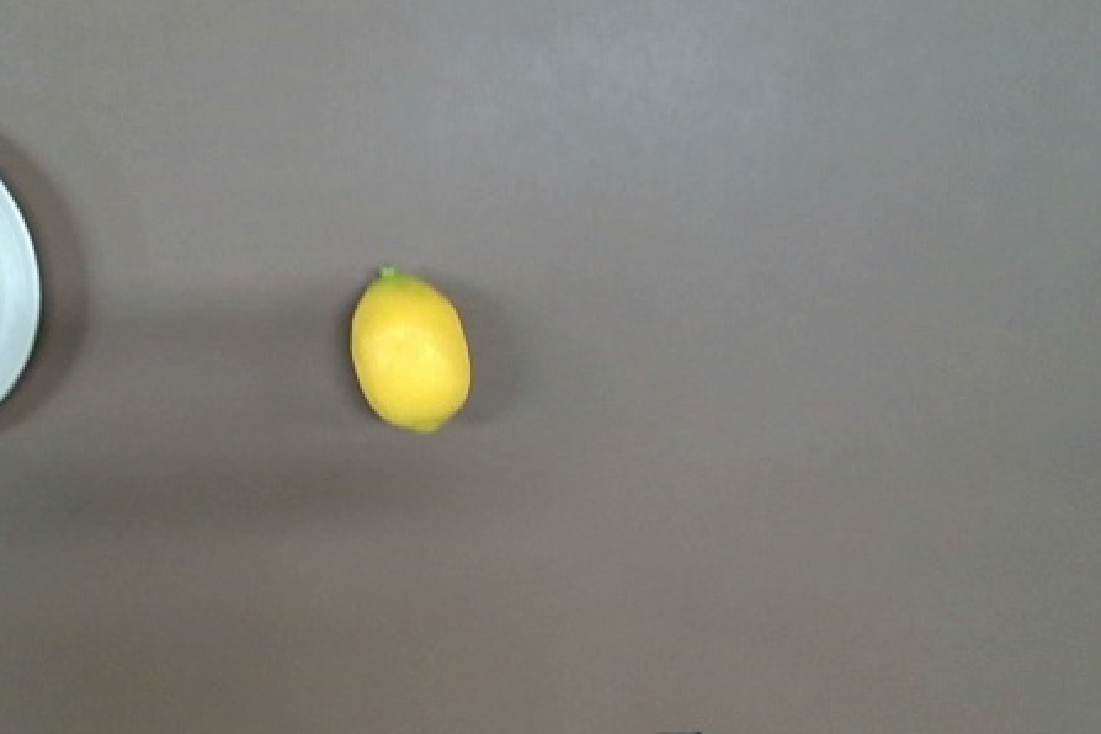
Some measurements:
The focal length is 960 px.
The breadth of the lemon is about 61 mm.
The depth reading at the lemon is 500 mm.
